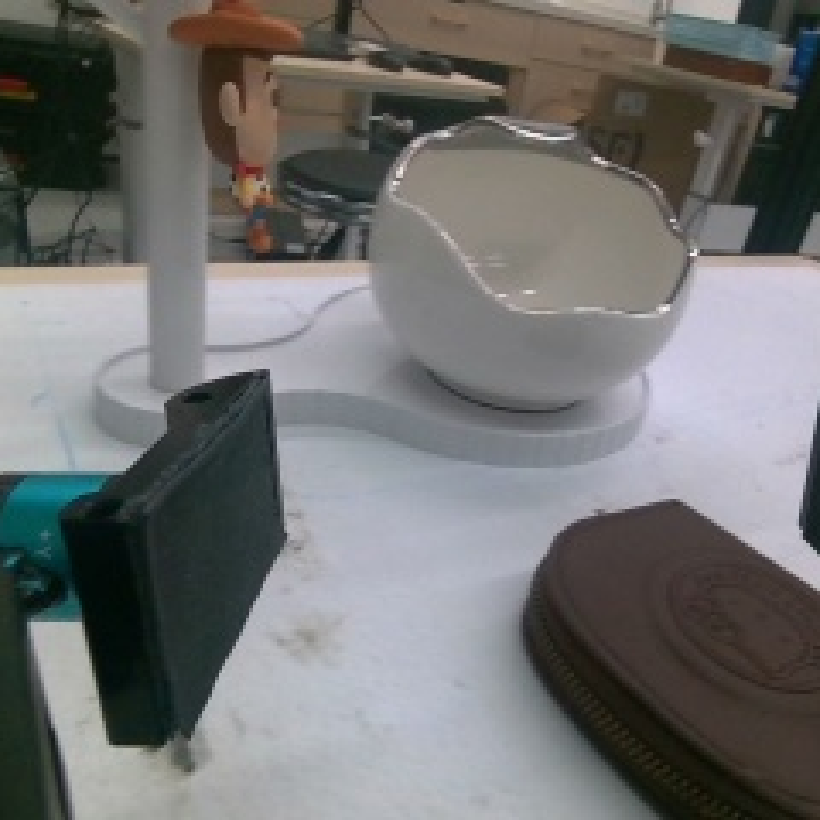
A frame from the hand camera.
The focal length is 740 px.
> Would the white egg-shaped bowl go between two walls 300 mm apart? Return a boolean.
true
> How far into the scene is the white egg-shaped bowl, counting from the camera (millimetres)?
around 363 mm
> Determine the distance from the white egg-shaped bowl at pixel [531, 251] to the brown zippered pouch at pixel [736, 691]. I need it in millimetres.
around 236 mm
